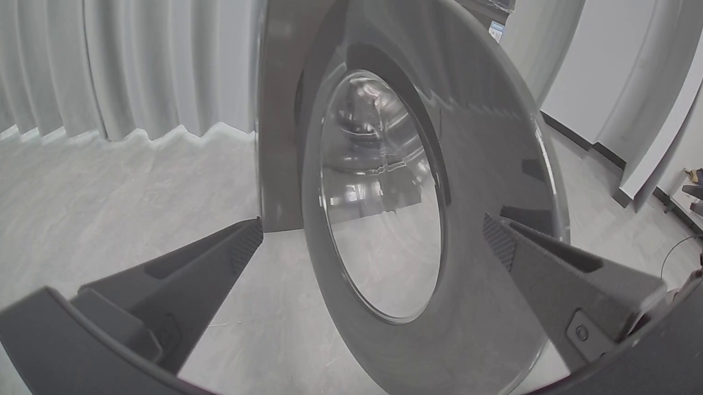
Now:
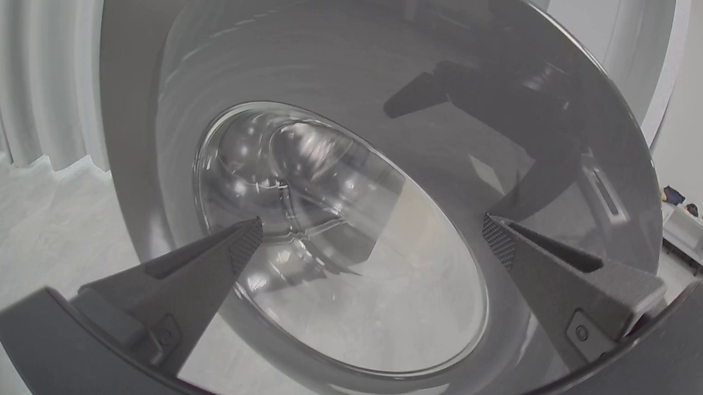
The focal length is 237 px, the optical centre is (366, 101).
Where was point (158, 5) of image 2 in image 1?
[309, 9]
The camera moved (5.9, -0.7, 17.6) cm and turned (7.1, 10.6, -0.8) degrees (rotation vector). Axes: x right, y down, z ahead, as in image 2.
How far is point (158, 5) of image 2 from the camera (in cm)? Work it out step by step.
In image 1: (309, 9)
Lens distortion: too large to triangulate
Depth: about 19.0 cm
